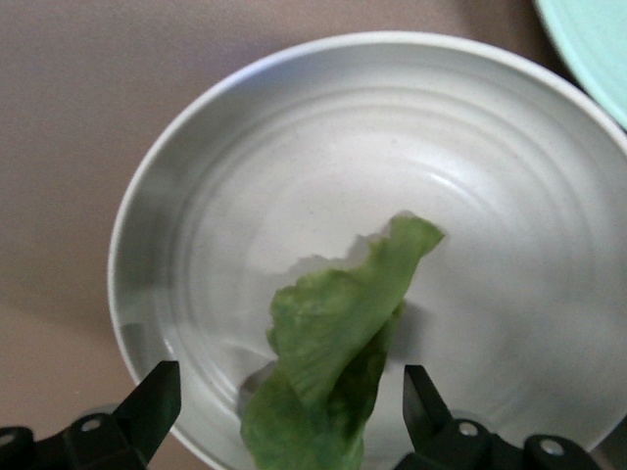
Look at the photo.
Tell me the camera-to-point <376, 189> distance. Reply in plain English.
About 138 mm.
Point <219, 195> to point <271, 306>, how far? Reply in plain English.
approx 46 mm
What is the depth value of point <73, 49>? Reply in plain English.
Approximately 137 mm.
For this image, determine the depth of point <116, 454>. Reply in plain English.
About 91 mm.
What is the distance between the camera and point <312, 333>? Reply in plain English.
Point <312, 333> sits about 131 mm away.
